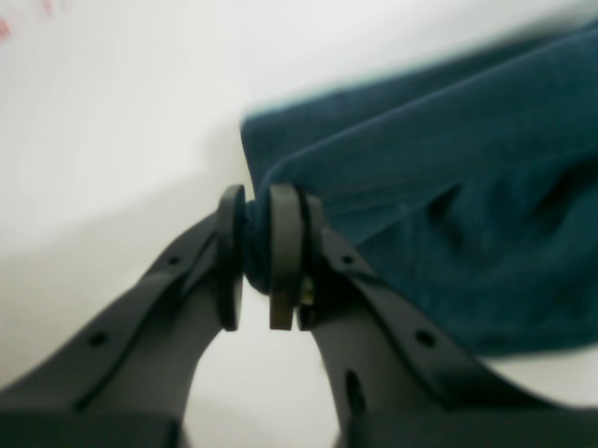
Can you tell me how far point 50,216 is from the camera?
22.1 cm

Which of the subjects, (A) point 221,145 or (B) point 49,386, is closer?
(B) point 49,386

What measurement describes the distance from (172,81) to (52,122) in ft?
0.307

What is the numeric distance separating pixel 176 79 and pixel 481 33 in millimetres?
150

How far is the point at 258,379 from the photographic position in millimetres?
212

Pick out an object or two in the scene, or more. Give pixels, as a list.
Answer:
- T-shirt (483, 205)

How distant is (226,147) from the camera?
18.6 cm

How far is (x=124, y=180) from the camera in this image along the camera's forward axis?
0.203 metres

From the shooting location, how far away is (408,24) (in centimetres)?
15.9

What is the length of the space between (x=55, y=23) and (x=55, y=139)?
70 millimetres

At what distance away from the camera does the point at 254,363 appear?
0.210 m

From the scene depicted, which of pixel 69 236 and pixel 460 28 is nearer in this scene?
pixel 460 28

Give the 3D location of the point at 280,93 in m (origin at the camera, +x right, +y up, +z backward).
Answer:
(-0.010, 0.067, -0.175)

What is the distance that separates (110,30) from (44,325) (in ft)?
0.729

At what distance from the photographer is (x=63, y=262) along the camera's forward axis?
0.748ft

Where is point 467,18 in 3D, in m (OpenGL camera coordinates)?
(0.073, 0.089, -0.155)

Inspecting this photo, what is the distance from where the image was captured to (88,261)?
22.3cm
